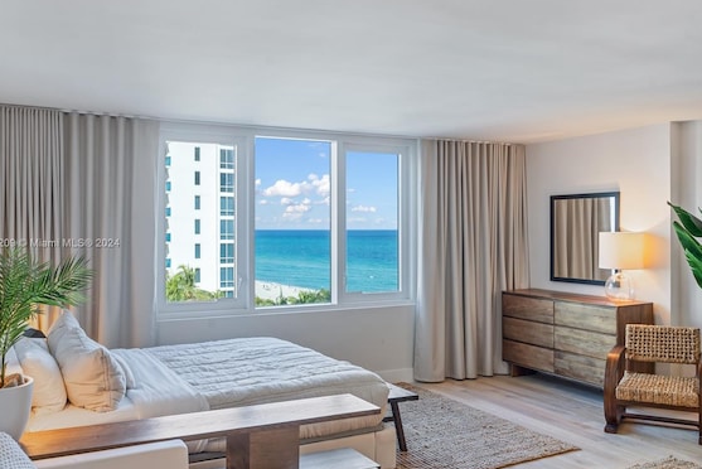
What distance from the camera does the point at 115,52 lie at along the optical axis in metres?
3.19

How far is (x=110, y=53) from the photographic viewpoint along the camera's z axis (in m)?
3.22

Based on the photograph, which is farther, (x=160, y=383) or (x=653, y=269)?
(x=653, y=269)

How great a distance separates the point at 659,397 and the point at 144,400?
3285mm

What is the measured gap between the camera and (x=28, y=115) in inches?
185

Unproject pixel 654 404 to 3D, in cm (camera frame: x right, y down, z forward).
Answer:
(206, 115, 438)

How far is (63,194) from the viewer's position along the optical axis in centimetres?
484

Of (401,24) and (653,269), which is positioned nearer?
(401,24)

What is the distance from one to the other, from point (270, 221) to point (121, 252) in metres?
1.46

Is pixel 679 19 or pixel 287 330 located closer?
pixel 679 19

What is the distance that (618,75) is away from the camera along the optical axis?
3.63 m

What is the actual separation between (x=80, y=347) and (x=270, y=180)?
3.00 m

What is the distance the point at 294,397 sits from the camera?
11.7ft

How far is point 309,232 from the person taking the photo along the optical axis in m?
6.13

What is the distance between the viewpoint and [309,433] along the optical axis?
11.2 ft

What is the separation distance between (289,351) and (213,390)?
3.58 feet

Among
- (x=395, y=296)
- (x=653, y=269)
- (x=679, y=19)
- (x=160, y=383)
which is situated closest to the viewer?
(x=679, y=19)

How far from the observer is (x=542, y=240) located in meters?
6.55

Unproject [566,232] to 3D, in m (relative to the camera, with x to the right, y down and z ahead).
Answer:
(2.06, -0.02, 6.23)

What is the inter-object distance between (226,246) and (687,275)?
150 inches

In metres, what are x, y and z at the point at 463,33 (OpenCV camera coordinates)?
(0.49, -0.88, 2.87)

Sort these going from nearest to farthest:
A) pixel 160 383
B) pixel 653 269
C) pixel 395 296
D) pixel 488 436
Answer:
pixel 160 383 < pixel 488 436 < pixel 653 269 < pixel 395 296

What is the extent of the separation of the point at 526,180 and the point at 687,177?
172cm
